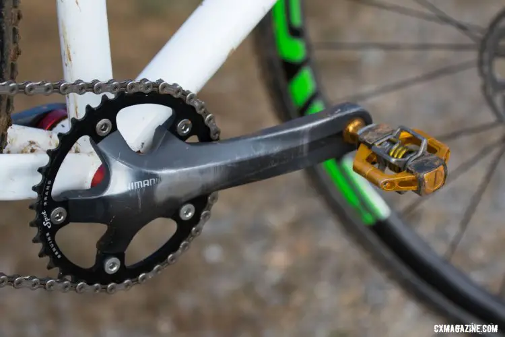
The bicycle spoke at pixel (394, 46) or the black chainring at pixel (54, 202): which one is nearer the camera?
black chainring
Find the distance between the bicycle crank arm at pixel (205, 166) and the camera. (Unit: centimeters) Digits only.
74.1
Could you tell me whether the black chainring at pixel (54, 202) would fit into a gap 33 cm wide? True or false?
true
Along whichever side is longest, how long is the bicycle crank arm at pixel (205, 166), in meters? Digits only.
0.245
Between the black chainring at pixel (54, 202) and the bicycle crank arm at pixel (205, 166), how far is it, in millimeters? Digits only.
119
